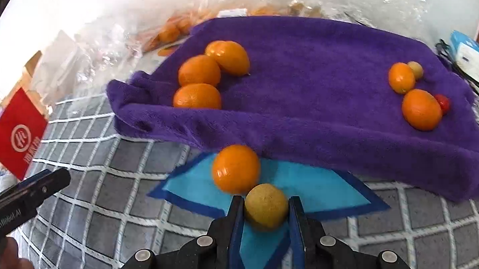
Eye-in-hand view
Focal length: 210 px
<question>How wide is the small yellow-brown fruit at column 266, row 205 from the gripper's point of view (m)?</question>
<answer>Approx. 0.025 m</answer>
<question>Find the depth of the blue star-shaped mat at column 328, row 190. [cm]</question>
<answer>Approx. 13.6 cm</answer>
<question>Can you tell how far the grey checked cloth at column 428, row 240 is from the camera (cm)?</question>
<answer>Approx. 10.2 cm</answer>
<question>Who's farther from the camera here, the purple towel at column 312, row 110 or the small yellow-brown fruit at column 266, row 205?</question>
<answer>The purple towel</answer>
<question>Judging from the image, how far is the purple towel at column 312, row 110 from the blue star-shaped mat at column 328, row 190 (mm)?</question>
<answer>Approx. 73 mm</answer>
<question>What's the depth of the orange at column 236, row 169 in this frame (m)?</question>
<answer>Approx. 0.123 m</answer>
